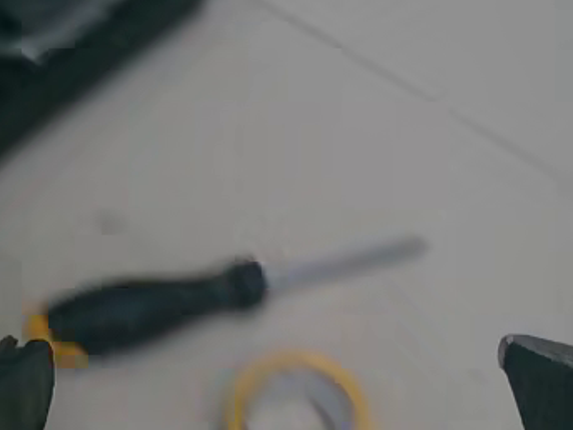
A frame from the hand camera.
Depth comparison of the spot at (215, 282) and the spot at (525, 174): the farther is the spot at (525, 174).
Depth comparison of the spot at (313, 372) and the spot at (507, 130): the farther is the spot at (507, 130).
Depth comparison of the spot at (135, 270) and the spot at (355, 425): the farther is the spot at (135, 270).
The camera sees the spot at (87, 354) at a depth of 21.2cm.
